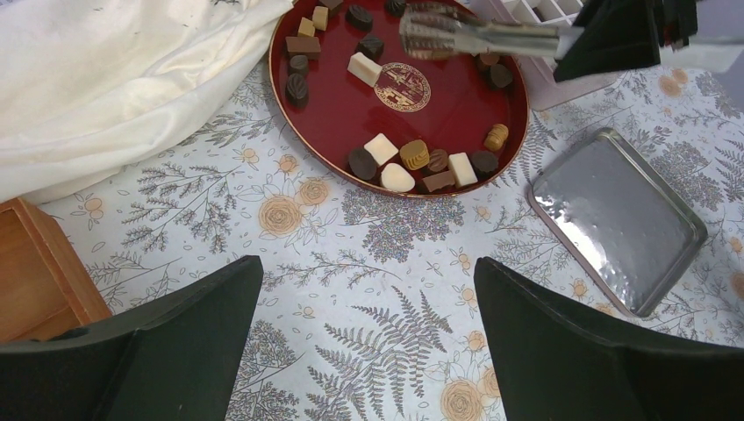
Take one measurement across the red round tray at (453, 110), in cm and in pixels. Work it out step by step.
True span ≈ 28.8 cm
Edges: (270, 47), (514, 157)
Apparent span = √((514 − 270)² + (157 − 47)²) = 268 px
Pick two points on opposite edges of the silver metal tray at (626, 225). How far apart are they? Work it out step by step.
True span ≈ 19.1 cm
Edges: (560, 158), (676, 281)
Apparent span = √((676 − 560)² + (281 − 158)²) = 169 px
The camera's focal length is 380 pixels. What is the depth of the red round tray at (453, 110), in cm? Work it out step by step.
Distance = focal length × true span ÷ apparent span = 380 × 28.8 ÷ 268 = 40.8 cm
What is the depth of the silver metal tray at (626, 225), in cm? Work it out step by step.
Distance = focal length × true span ÷ apparent span = 380 × 19.1 ÷ 169 = 42.9 cm
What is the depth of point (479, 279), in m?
0.144
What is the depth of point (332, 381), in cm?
31.5
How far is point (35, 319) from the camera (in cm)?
28.0
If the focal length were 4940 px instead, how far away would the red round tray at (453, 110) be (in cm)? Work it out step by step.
Distance = focal length × true span ÷ apparent span = 4940 × 28.8 ÷ 268 = 530.9 cm
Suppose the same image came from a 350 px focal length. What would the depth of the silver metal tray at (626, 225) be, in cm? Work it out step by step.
Distance = focal length × true span ÷ apparent span = 350 × 19.1 ÷ 169 = 39.6 cm
